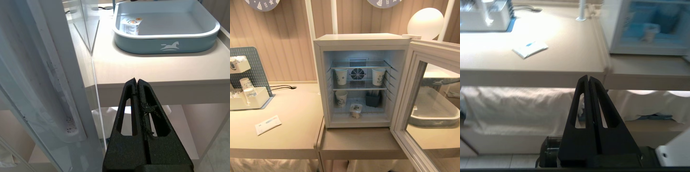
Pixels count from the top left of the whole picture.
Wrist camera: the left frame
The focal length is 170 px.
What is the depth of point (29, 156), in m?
0.826
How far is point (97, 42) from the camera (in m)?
0.593
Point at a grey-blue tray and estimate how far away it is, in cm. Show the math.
Location: (166, 38)
Edges: (112, 29), (219, 24)
Apparent size = sqrt((219 - 112)^2 + (29 - 24)^2) = 107 px
Actual size ≈ 33.6 cm
Depth = focal length * actual size / apparent size = 170 * 33.6 / 107 = 53.4 cm
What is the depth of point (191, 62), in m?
0.486
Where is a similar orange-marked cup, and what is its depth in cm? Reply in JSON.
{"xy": [132, 26], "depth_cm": 54.4}
